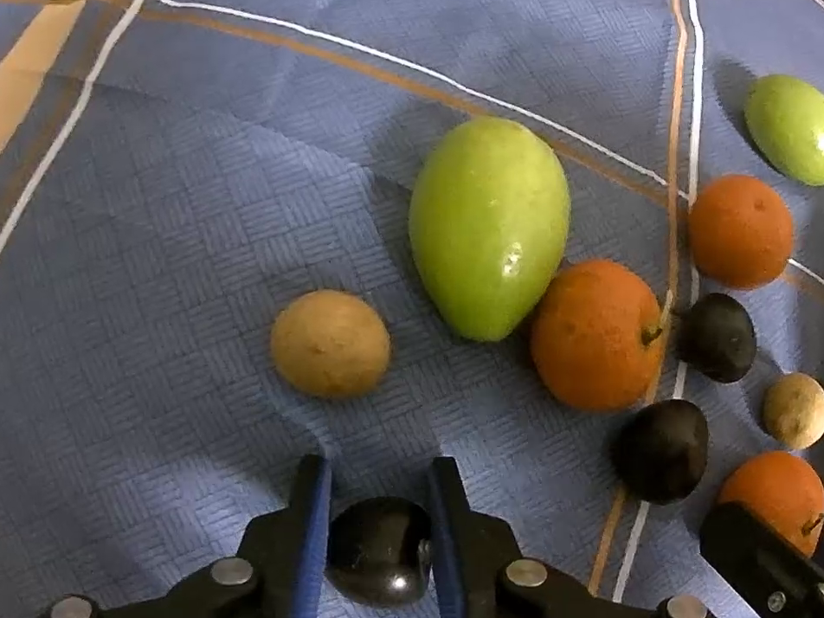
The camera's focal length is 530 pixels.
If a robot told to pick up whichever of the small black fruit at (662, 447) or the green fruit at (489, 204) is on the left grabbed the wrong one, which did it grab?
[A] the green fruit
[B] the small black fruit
B
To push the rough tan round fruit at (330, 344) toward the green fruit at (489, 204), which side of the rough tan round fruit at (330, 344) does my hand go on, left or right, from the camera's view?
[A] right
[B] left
B
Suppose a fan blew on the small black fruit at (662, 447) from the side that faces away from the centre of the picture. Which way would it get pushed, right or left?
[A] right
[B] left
B
